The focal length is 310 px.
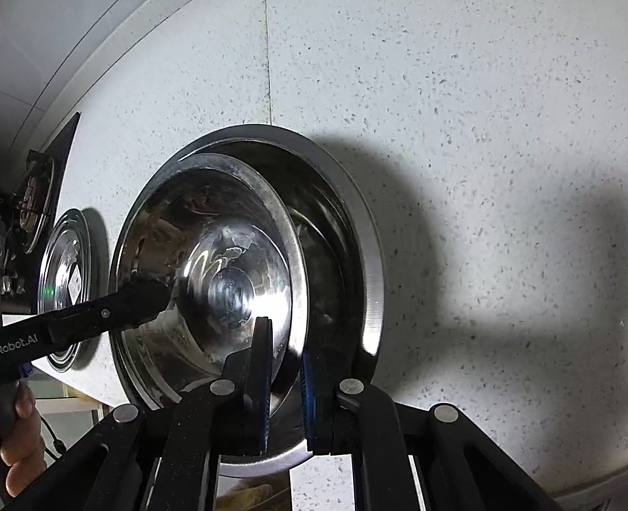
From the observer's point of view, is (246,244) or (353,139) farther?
(353,139)

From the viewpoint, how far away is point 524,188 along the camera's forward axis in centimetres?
13.5

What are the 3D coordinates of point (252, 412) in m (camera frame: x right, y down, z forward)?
(-0.016, 0.042, 0.075)

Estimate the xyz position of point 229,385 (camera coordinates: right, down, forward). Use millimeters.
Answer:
(-23, 37, 81)

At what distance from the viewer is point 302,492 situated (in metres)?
0.153

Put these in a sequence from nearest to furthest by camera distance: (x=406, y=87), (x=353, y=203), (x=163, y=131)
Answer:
(x=353, y=203)
(x=406, y=87)
(x=163, y=131)

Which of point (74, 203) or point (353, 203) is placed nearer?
point (353, 203)

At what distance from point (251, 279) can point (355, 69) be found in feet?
0.515

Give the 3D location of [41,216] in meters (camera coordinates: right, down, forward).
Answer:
(-0.477, -0.067, 0.392)

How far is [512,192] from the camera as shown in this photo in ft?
0.451

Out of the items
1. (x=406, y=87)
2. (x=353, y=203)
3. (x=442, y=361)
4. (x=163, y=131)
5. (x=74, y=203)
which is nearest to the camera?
(x=353, y=203)

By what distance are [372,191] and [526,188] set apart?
88 mm

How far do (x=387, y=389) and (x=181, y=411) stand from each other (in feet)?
0.367

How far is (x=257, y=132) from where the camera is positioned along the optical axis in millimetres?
133

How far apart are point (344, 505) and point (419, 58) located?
282 millimetres

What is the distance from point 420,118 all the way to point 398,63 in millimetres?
48

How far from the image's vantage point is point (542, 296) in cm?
12.3

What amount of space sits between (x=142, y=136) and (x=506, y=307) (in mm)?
357

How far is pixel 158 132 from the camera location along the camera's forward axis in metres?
0.272

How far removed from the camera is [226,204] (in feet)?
0.479

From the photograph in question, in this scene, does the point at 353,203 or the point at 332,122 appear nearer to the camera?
the point at 353,203

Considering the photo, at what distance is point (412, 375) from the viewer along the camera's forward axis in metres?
0.144

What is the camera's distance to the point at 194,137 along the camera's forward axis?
24.3 centimetres
